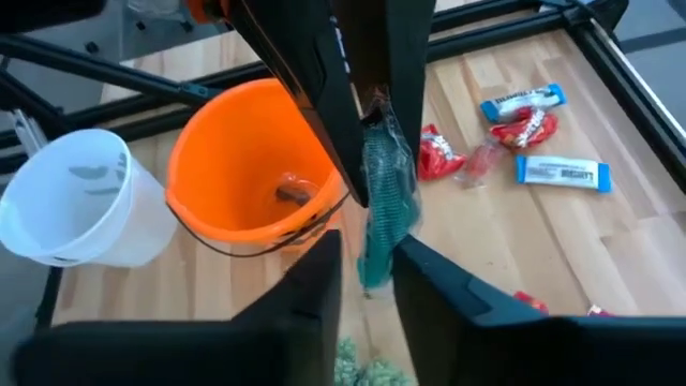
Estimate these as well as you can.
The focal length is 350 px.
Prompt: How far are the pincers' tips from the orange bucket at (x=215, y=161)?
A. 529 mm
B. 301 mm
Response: B. 301 mm

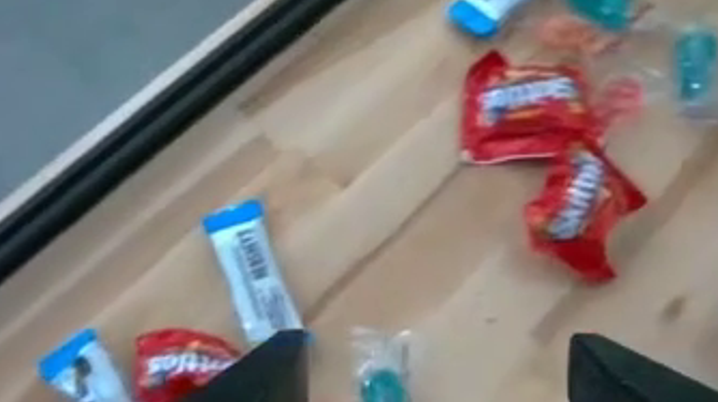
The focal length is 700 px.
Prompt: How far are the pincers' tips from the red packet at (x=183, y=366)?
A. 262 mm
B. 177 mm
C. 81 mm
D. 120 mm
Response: A. 262 mm

